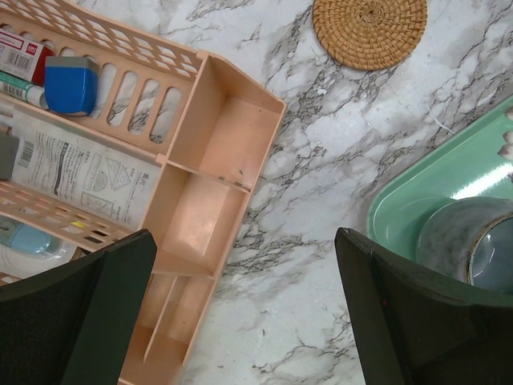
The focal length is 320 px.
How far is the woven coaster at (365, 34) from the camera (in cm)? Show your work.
Real size ≈ 9.9 cm
Opposite edges: (317, 34), (422, 34)
Size in pixels = 422 - 317 = 105 px
Depth = focal length · real size / size in pixels = 320 · 9.9 / 105 = 30.2 cm
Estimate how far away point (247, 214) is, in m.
0.309
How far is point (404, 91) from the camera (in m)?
0.300
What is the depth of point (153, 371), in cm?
24.3
